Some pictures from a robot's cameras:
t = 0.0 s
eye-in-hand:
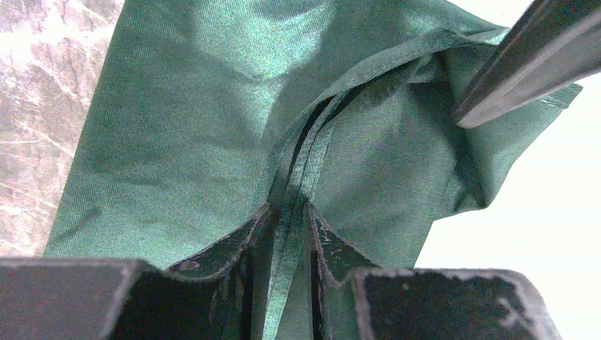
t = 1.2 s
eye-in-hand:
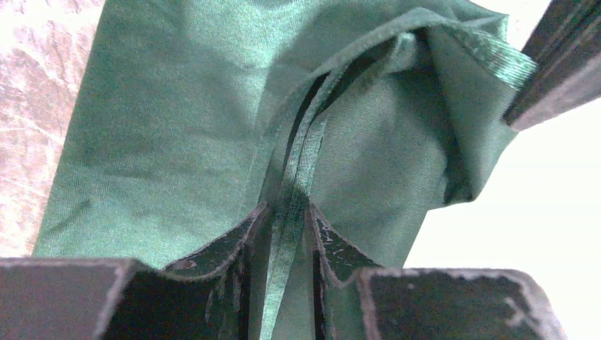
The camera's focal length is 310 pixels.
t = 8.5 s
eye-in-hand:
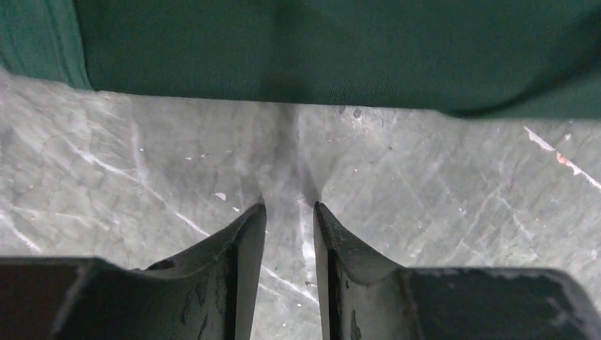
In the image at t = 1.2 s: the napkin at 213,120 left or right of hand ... Left.
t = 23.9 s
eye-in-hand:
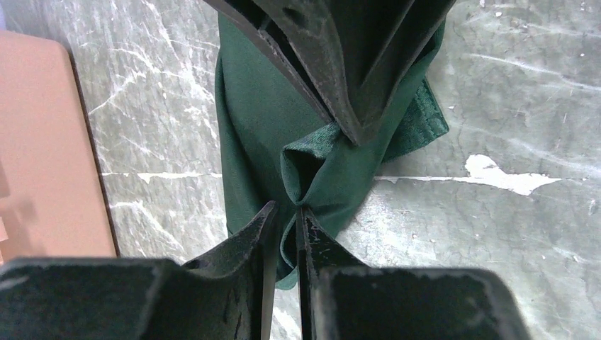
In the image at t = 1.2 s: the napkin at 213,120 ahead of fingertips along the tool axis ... 0.03 m.
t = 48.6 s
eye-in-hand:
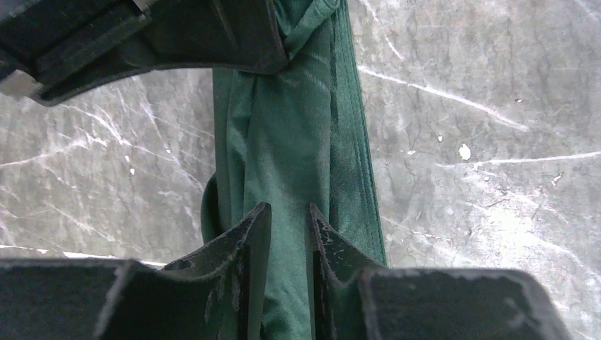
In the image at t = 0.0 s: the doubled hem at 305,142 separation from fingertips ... 0.03 m.
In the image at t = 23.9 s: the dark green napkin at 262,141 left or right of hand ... Left.
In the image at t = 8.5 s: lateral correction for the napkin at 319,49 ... Right.
